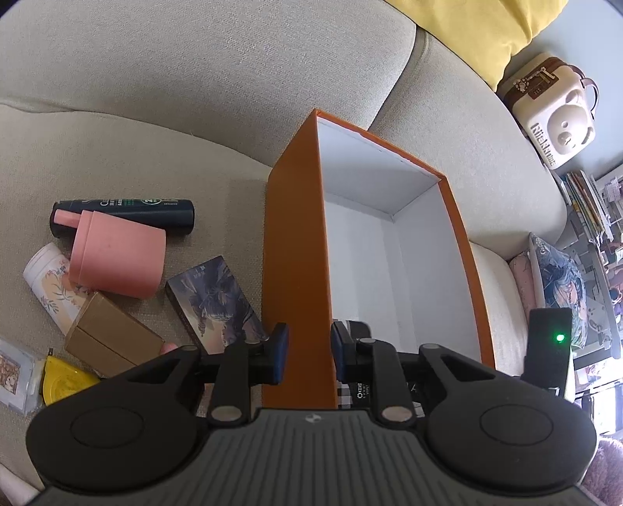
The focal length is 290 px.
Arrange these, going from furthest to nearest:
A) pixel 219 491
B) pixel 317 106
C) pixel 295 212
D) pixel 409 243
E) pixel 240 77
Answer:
pixel 409 243
pixel 317 106
pixel 240 77
pixel 295 212
pixel 219 491

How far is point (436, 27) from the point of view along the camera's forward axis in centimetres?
29.1

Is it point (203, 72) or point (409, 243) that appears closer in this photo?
point (203, 72)

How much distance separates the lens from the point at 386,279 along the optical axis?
1.233ft

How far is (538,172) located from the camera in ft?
1.750

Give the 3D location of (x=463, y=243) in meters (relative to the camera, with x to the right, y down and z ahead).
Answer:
(0.174, -0.020, 0.307)

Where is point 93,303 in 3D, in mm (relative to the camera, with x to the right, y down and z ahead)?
(-133, 26, 136)

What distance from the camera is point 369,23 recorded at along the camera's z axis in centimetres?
26.6

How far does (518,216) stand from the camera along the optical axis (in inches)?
23.47

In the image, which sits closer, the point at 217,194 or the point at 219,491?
the point at 219,491

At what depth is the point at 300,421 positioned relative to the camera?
5.8cm

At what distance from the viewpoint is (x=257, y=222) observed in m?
0.305

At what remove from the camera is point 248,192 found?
1.036 ft

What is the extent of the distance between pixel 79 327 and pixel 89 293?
47 mm

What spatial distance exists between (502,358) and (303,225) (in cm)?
53.1

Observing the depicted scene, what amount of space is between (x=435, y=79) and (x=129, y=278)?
1.467 ft

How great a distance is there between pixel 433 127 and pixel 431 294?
257 mm

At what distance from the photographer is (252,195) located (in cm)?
31.6

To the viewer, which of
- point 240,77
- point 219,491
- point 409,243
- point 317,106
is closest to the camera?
point 219,491

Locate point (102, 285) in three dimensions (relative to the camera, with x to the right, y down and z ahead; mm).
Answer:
(-141, 16, 156)

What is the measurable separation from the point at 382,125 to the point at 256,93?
18.7 cm

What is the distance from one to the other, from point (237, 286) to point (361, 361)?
15.7cm
